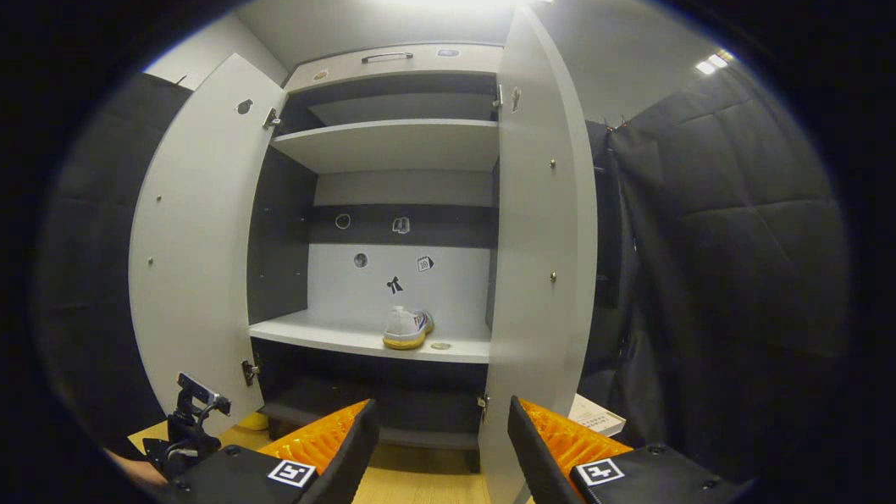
depth to the flat box at <597, 418> ... 551 millimetres
the cabinet at <399, 231> depth value ... 674 millimetres
the shoe at <406, 328> width (real) ... 74 millimetres
the shoe at <406, 328> depth value ... 426 millimetres
